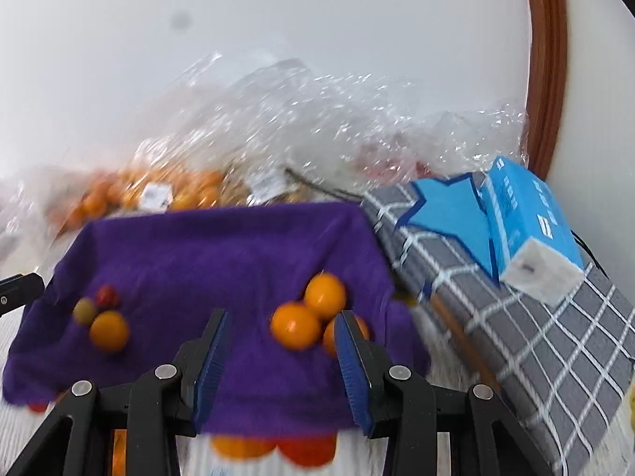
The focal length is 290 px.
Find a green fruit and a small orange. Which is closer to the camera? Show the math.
Green fruit: at (85, 310), depth ≈ 22.3 cm
Small orange: at (294, 325), depth ≈ 19.5 cm
Depths: 19.5 < 22.3
Answer: small orange
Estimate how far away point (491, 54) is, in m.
0.304
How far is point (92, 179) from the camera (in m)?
0.382
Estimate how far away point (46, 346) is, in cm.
19.8
